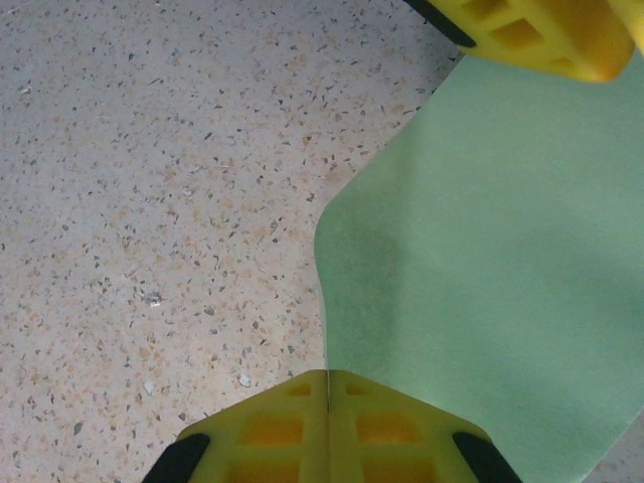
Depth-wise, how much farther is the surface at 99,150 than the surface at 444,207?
0.060 m.
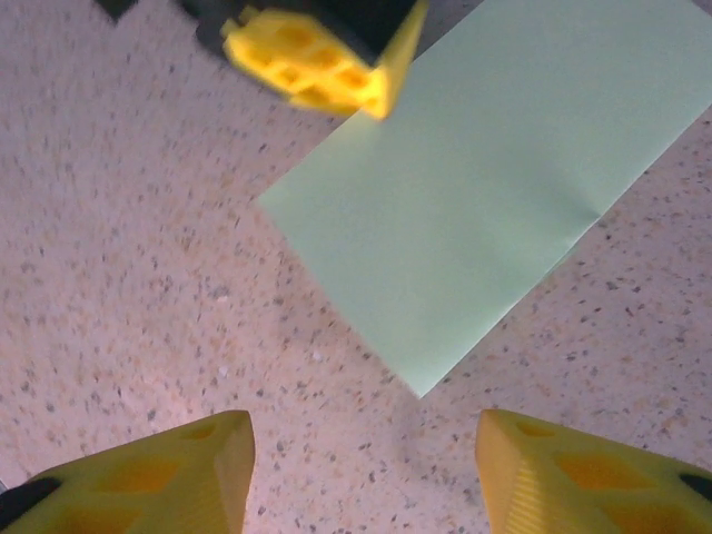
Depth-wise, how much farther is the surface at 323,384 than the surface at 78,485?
0.119 m.
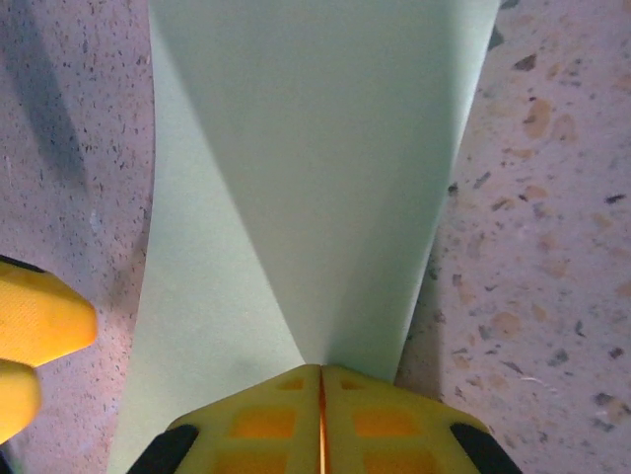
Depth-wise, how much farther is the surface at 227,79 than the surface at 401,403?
0.031 m.
